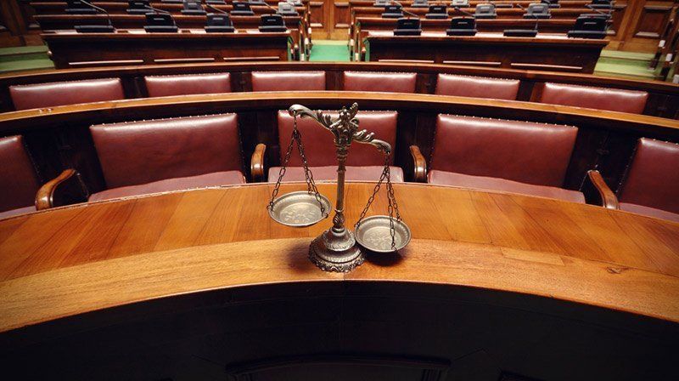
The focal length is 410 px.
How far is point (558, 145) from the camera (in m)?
1.474
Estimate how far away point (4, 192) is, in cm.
134.4
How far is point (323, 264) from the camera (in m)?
0.821
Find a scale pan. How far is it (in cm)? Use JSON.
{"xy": [299, 209], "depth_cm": 86.9}
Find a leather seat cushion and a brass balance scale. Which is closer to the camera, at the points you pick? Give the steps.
Leather seat cushion: at (172, 184), depth ≈ 149.0 cm
Brass balance scale: at (319, 207), depth ≈ 87.0 cm
Comparison: 87.0 < 149.0
Answer: brass balance scale
